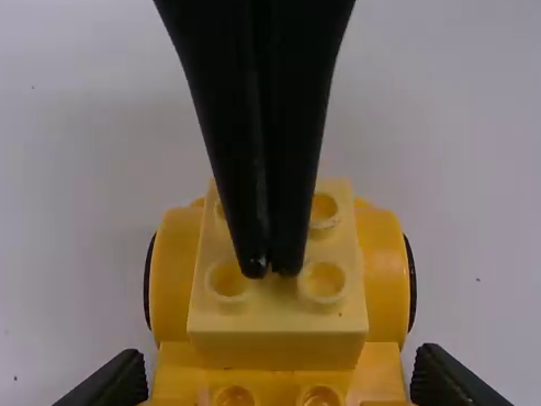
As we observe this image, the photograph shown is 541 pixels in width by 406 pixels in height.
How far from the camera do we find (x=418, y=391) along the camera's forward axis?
2.73 inches

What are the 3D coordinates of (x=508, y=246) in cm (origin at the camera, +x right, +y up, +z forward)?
(7.4, -1.4, 13.2)

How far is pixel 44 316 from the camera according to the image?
0.119 m

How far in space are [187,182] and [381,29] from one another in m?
0.133

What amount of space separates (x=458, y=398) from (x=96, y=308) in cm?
9.5

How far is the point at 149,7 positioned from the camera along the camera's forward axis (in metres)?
0.230

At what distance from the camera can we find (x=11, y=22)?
0.221 m

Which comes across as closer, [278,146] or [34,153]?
[278,146]

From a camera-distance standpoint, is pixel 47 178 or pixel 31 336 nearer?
pixel 31 336

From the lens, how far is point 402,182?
0.488 ft

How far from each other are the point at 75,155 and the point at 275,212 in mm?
119

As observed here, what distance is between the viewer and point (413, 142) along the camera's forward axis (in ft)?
0.531

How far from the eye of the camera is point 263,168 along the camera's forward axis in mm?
62

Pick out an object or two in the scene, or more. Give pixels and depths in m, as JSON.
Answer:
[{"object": "pale yellow block", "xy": [279, 318], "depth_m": 0.071}]

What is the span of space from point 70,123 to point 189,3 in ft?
0.465

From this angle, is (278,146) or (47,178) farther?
(47,178)

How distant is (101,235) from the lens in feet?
0.447

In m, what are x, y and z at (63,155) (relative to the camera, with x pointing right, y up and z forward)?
(-0.077, 0.018, 0.160)
